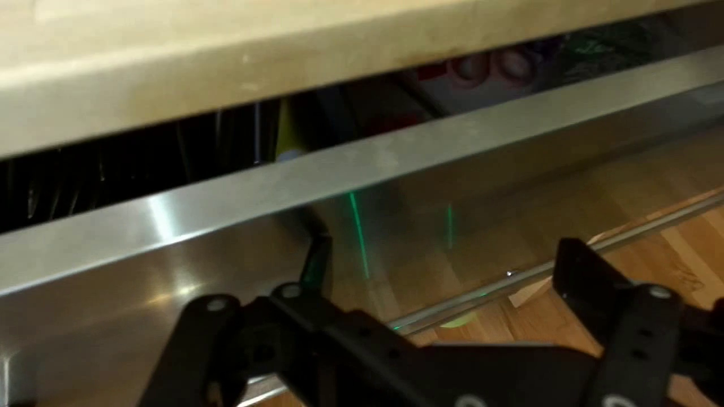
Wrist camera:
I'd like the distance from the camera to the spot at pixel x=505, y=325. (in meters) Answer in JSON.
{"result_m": 1.034}

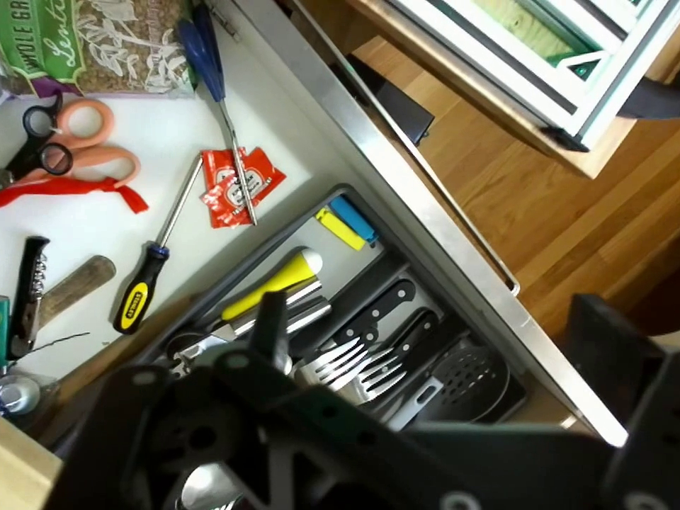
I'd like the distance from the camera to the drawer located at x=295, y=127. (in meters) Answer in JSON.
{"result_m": 0.508}

